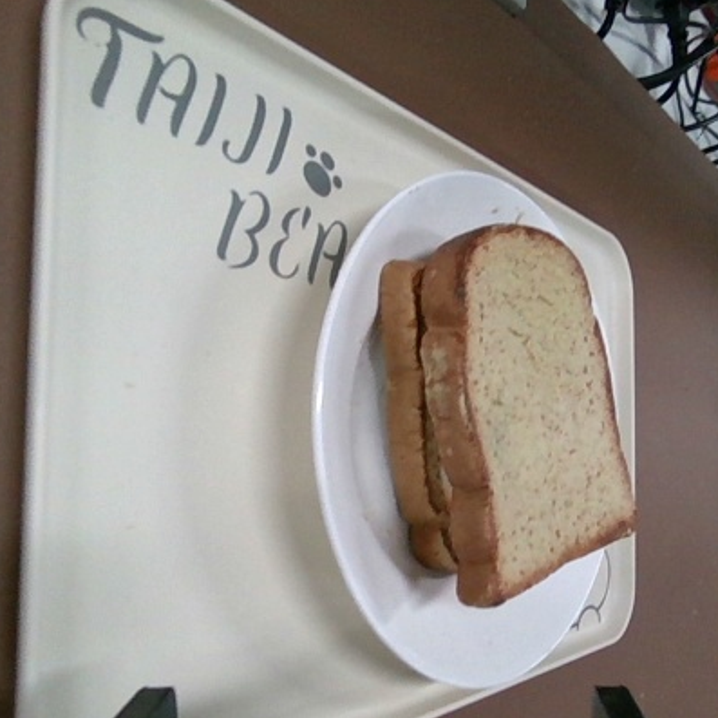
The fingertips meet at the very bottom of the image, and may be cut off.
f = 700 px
How much up-down offset separates the bread slice located at (519, 393) from the TCP's approach line in the tool frame (centimetres)? Use a full sentence. -> Relative to where the jaws point in the wrist view, the bread slice located at (519, 393) is 6.9 centimetres up.
Is the bread slice located at (519, 393) left or right of the gripper, and by how much (centimetres)? Use a full sentence. -> I need to move sideways to line up with the bread slice located at (519, 393), and the move is 4.7 centimetres right.
left/right distance from the fingertips to the plate located at (454, 644)
Answer in centimetres. Use a full sentence. -> The horizontal offset in the image from the tool tip to the plate located at (454, 644) is 2.1 centimetres right.
What is the depth gap between the gripper fingertips and the plate located at (454, 644), along the approach direction only (centimetres)? Use a full sentence. -> The fingertips would draw even with the plate located at (454, 644) after a forward move of 16.1 centimetres.
After going 6.9 centimetres forward, am I still short of the bread slice located at (519, 393)? Yes or no? -> Yes
